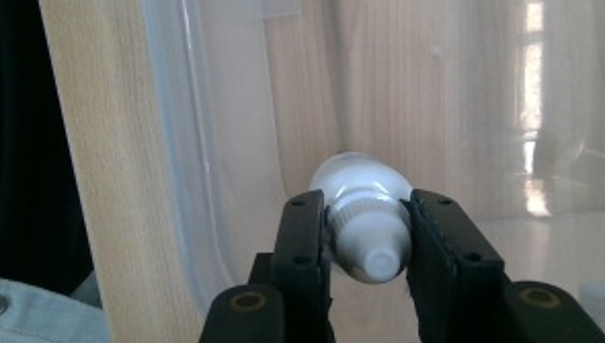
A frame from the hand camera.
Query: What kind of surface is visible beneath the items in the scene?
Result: A light wood-grain surface.
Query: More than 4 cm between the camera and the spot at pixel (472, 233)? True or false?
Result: True
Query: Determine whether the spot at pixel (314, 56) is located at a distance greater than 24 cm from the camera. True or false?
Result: False
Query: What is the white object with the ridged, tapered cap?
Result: It is a small white plastic bottle.
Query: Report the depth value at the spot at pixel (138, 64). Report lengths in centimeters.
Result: 18.9 cm
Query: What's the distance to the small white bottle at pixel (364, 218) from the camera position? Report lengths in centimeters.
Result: 9.5 cm
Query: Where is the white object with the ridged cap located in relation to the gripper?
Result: It is between the two black fingers of the gripper.
